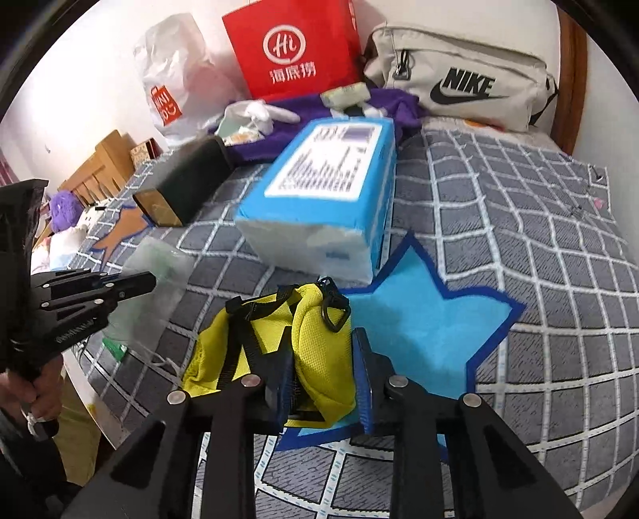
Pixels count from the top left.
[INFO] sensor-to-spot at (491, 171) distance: 22.2 cm
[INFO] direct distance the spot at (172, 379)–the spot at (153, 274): 9.3 cm
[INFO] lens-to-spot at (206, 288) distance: 19.1 cm
